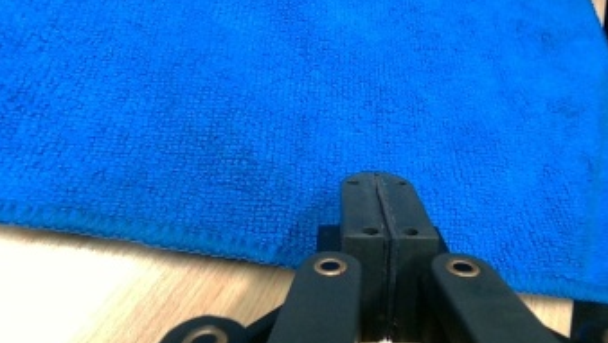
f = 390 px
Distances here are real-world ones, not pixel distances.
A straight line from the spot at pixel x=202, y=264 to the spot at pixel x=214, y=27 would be 9.8 centimeters long.
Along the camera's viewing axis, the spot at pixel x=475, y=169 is 16.1 centimeters out.
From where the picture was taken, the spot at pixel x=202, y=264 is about 12.0 centimeters away.
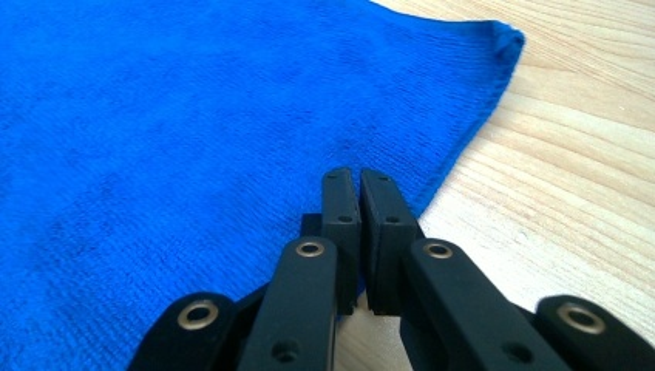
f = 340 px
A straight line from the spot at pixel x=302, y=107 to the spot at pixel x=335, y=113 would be 1.5 centimeters long.
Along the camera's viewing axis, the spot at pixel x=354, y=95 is 14.2 centimeters out.
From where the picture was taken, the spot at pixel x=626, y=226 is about 10.9 centimeters away.
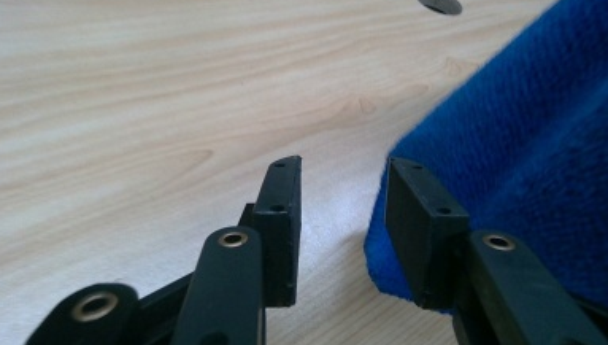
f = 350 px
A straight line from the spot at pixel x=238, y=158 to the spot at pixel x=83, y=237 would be 7.8 centimeters long.
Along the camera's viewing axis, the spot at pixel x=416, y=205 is 8.0 centimeters out.
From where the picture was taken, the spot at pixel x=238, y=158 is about 18.4 centimeters away.
